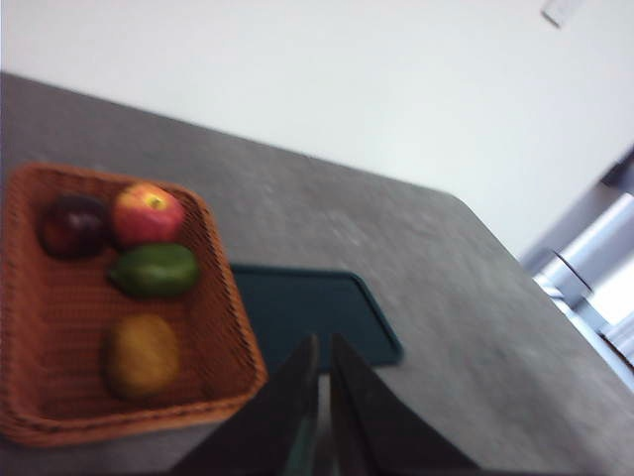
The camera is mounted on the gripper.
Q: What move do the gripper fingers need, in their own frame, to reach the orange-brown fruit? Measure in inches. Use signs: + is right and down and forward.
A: (-5.7, +5.5, +7.8)
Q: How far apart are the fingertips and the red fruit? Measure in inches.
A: 15.0
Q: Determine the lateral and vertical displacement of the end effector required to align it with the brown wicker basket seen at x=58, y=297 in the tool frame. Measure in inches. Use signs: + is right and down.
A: (-9.5, +4.8)
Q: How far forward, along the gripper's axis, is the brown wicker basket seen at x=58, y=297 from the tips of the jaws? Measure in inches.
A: 10.2
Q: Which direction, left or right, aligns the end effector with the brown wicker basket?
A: left
